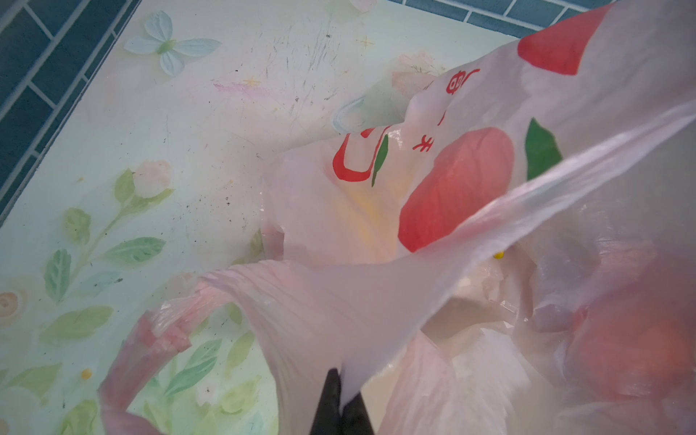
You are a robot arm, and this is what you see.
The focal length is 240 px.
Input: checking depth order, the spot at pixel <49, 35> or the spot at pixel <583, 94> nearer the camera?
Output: Of the spot at pixel <49, 35> and the spot at pixel <583, 94>, the one in front from the camera's view is the spot at pixel <583, 94>.
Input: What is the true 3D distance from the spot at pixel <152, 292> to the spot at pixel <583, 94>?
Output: Measured point to point, the spot at pixel <152, 292> and the spot at pixel <583, 94> are 32.7cm apart.
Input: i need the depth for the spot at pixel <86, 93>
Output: The depth at the spot at pixel <86, 93> is 29.4cm.
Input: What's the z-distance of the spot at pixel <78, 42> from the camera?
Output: The spot at pixel <78, 42> sits 31.3cm from the camera.
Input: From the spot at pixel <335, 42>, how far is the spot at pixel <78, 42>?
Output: The distance of the spot at pixel <335, 42> from the spot at pixel <78, 42> is about 33.9cm.
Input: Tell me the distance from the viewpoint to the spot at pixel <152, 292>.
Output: The z-distance from the camera to the spot at pixel <152, 292> is 23.8cm.
